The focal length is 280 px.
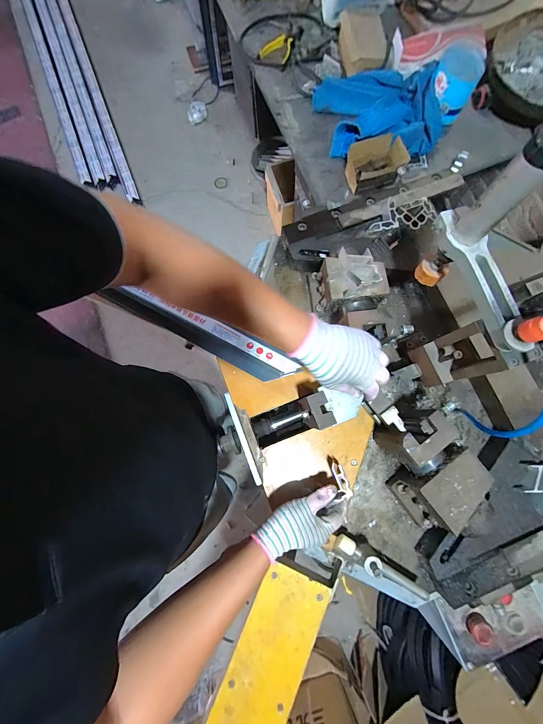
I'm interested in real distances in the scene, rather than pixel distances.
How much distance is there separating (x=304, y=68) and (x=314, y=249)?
0.766 metres

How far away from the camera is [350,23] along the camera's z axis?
2.869ft

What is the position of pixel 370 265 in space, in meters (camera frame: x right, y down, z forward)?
(0.171, -0.168, 0.478)

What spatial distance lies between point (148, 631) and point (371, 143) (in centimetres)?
109.2

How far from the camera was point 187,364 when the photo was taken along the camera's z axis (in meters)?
1.423

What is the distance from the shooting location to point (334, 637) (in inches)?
47.61

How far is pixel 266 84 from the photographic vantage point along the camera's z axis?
86.4 centimetres

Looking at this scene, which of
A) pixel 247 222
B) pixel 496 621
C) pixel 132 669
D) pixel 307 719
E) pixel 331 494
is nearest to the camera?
pixel 132 669

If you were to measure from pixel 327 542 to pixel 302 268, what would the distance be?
0.539 meters

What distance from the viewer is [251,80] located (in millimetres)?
1342

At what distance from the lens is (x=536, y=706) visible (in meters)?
0.916

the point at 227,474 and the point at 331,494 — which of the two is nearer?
the point at 331,494

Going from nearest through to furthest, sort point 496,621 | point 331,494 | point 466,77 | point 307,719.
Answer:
point 331,494
point 496,621
point 466,77
point 307,719

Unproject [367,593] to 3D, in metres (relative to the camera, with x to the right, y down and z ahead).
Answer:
(0.436, 1.054, 1.253)

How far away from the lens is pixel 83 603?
170 millimetres

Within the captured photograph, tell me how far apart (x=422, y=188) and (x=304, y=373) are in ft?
1.500

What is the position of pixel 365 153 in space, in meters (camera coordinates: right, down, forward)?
(0.260, -0.576, 0.760)

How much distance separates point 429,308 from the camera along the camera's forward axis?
58.0cm

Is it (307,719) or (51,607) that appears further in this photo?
(307,719)

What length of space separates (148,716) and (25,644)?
0.264 meters

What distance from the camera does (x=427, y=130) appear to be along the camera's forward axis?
0.776 metres

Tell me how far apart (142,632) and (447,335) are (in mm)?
569
